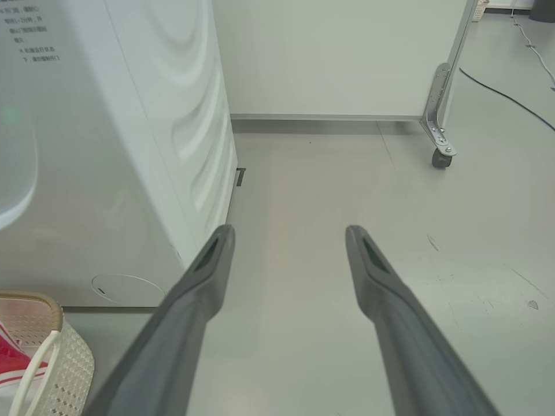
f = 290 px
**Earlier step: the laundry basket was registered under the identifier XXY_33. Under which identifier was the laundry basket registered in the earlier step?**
The laundry basket was registered under the identifier XXY_33.

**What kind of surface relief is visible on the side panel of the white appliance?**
The side panel bears a series of raised, wave-like contours.

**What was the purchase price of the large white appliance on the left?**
The price of the appliance cannot be determined from the photo.

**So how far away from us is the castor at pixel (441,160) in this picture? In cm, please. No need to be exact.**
78

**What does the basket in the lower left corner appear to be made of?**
Apparently plastic.

